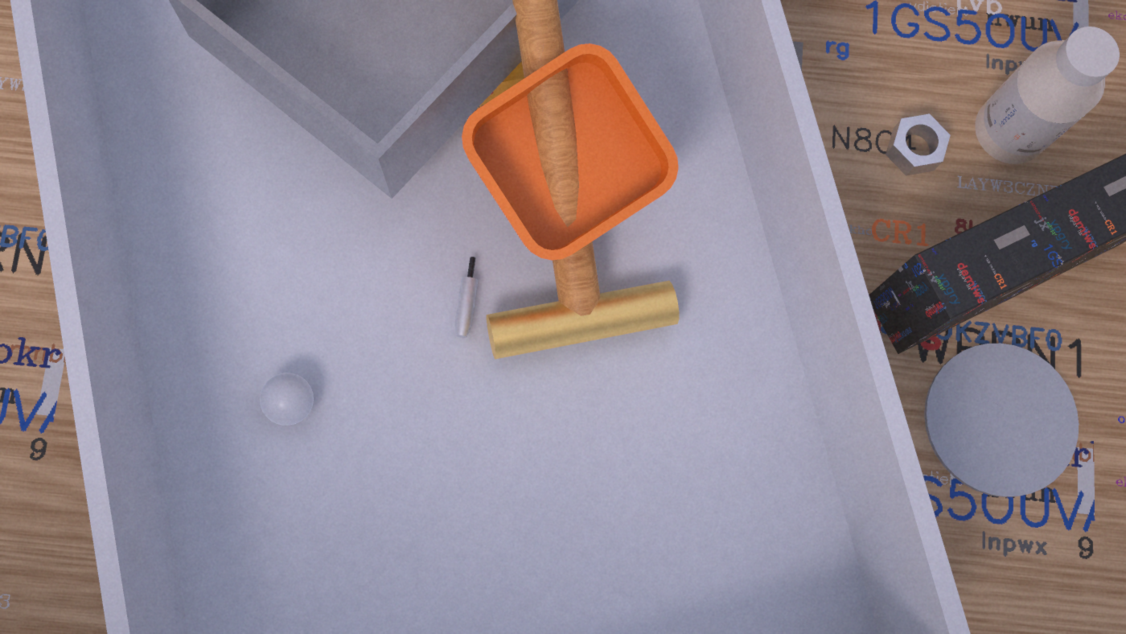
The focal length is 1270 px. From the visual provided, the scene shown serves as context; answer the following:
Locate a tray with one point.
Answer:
(606, 148)

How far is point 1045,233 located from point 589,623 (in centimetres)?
33.4

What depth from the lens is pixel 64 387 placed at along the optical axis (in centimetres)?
73.9

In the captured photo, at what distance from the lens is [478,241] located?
2.527 ft

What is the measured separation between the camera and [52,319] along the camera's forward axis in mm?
748

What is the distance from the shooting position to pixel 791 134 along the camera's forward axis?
68.7cm

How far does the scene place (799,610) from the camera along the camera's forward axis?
28.69 inches

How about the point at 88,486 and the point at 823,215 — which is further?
the point at 823,215

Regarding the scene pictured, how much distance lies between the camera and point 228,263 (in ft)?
2.489

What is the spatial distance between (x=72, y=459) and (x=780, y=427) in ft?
1.352

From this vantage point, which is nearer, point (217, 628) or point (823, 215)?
point (823, 215)

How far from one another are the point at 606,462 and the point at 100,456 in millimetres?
281

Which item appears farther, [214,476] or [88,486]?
[214,476]

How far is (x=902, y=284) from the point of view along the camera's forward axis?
0.721 metres

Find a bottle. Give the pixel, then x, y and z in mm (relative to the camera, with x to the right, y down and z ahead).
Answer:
[1046, 95], at (276, -126, 723)

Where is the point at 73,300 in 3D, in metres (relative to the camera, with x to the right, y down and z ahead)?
(-0.243, -0.008, 0.630)

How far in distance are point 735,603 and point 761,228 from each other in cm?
22.7

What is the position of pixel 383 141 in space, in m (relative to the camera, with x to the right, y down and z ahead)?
(-0.096, -0.094, 0.678)

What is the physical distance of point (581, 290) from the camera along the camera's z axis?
2.394 ft
